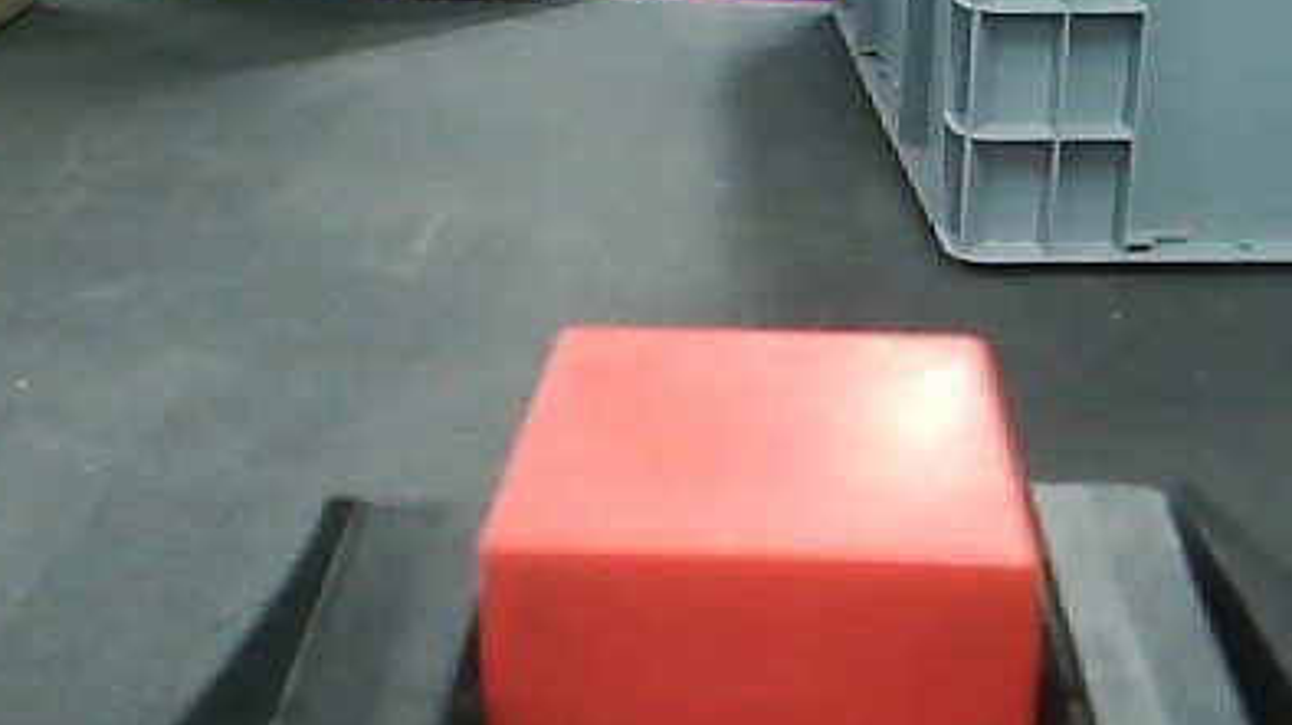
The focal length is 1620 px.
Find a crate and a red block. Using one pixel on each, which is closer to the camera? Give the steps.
Crate: at (1152, 34), depth ≈ 78.5 cm
Red block: at (759, 549), depth ≈ 9.1 cm
Depths: 9.1 < 78.5
Answer: red block
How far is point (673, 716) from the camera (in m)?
0.10
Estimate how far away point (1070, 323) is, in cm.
76.3
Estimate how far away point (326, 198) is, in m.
0.91
